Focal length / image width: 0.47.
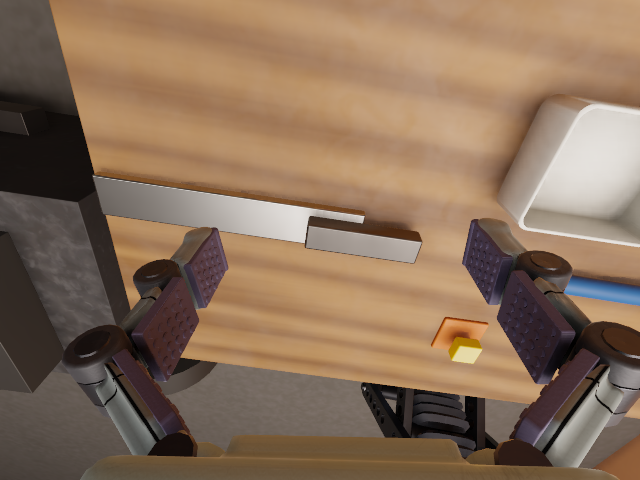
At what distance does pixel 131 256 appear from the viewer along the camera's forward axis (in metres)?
0.329

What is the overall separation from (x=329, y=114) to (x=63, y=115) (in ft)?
4.089

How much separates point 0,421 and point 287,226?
11.214ft

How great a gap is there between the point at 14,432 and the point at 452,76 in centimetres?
367.5

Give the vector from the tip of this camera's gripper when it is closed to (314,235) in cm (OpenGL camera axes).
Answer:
(-1.4, 0.5, -13.0)

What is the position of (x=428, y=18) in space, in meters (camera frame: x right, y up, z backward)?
(0.071, 0.146, -0.207)

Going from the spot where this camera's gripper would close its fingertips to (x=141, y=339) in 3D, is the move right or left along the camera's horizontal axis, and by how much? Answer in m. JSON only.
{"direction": "left", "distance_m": 0.059}

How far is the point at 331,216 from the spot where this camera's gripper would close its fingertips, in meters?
0.141

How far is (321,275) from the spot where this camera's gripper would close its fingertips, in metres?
0.193

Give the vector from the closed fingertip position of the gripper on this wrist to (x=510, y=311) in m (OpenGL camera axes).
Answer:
(0.052, -0.021, 0.039)

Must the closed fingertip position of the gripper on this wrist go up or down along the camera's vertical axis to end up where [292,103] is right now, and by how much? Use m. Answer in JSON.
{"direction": "up", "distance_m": 0.106}

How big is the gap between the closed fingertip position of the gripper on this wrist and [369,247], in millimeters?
138

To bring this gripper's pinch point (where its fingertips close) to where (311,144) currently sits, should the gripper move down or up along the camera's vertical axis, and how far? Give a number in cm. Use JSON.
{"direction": "up", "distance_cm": 7.9}

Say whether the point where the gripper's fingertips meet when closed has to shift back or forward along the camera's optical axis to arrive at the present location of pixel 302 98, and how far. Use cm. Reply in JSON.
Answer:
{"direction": "forward", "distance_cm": 9.8}

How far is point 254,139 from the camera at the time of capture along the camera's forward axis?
256mm

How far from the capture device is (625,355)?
0.233 feet

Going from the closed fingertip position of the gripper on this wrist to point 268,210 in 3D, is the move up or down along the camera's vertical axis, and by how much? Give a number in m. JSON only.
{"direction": "up", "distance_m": 0.028}

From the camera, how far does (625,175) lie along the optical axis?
9.95 inches

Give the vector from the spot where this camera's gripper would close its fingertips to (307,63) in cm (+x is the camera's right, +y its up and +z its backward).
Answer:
(-1.8, 12.8, -8.5)

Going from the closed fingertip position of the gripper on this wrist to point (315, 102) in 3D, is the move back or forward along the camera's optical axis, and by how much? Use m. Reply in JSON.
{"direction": "forward", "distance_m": 0.099}
